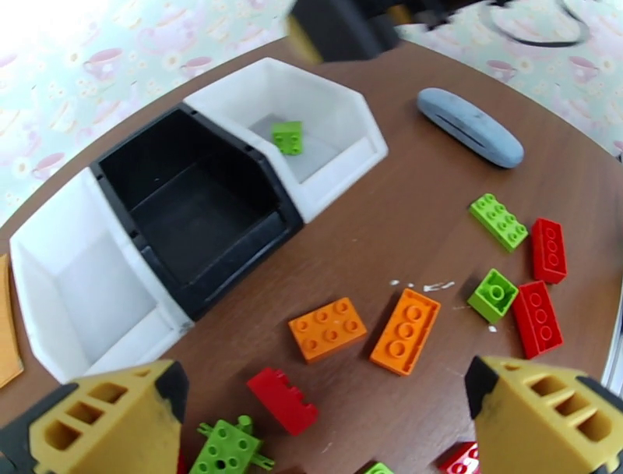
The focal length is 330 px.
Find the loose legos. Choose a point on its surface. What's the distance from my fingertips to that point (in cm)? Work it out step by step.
Where the fingertips would meet: at (326, 386), depth ≈ 9.0 cm
Loose legos: at (326, 329), depth ≈ 22.8 cm
Ahead = object depth − fingertip depth = 22.8 − 9.0 = 13.8 cm
Right of the fingertips ≈ 0.3 cm
Down from the fingertips ≈ 2.5 cm
Distance = √(ahead² + right² + down²) = √(13.8² + 0.3² + 2.5²) = 14.0 cm
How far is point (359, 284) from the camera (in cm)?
26.9
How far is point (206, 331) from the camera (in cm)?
24.4
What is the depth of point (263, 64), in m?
0.345
